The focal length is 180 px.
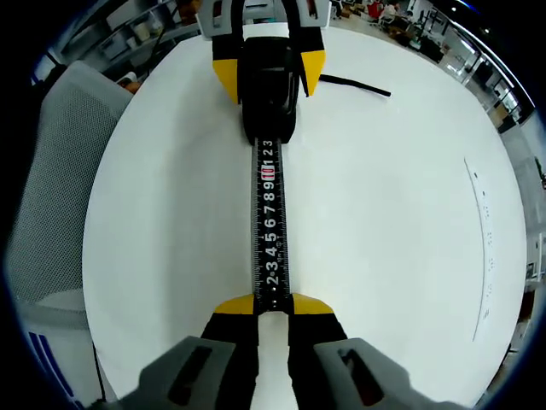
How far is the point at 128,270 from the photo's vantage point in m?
0.131

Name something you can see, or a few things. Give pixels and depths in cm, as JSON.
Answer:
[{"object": "case", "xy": [268, 84], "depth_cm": 10.8}, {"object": "black strap", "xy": [353, 83], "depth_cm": 18.2}]

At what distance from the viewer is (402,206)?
0.141 metres

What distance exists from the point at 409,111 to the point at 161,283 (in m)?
0.365

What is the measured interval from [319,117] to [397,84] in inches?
7.88

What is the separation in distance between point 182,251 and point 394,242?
183 mm

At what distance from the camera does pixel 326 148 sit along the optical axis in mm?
158

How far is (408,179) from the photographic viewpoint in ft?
0.485

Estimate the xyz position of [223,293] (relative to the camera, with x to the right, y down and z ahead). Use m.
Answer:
(-0.040, 0.064, 0.127)

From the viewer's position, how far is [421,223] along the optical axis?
0.136m

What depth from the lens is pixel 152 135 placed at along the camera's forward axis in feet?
0.570

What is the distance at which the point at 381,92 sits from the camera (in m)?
0.173

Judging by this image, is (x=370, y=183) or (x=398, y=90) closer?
(x=370, y=183)

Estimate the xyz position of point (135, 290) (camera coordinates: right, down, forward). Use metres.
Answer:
(-0.137, 0.078, 0.126)

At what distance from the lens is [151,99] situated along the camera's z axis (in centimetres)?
19.9

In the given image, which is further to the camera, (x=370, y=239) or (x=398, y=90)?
(x=398, y=90)

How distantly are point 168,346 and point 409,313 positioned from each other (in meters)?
0.229

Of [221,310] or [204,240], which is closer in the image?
[221,310]
